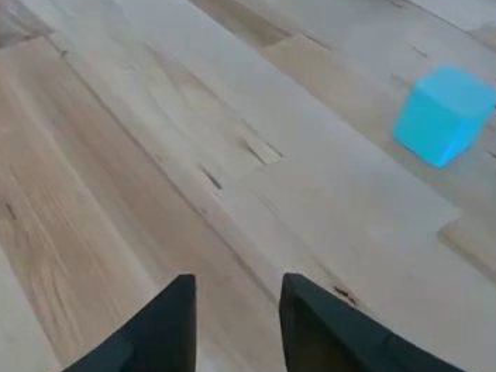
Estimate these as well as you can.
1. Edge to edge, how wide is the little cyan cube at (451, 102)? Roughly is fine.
37mm
